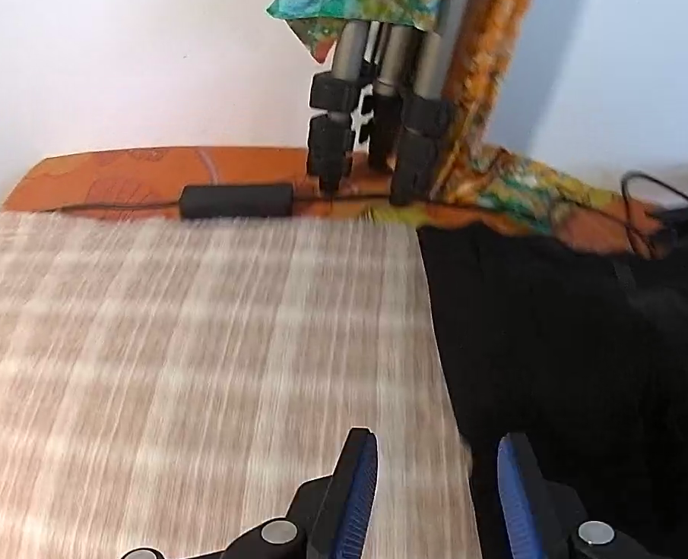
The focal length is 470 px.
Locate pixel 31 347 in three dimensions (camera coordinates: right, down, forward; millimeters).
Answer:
(-158, 28, 195)

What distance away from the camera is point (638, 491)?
146mm

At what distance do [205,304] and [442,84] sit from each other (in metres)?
0.161

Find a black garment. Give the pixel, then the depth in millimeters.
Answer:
[630,393], 175 millimeters

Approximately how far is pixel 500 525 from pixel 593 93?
264 millimetres

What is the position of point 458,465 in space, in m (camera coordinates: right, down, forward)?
(0.042, 0.071, 0.166)

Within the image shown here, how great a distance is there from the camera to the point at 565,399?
0.171m

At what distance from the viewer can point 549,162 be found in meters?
0.303

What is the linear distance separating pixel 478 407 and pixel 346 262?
101 mm

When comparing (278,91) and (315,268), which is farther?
(278,91)

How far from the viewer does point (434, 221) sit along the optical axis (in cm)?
26.1

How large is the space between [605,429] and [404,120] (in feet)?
0.579

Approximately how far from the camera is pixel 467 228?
23.7cm

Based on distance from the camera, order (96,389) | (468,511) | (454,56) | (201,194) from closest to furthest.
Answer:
(468,511) < (96,389) < (454,56) < (201,194)

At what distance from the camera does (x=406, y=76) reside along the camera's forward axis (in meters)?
0.221

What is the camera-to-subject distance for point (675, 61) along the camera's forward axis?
22.9 cm

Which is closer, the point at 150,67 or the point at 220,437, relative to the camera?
the point at 220,437

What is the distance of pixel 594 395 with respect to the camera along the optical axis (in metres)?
0.173

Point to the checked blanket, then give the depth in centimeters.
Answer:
(166, 378), 18.8 centimeters
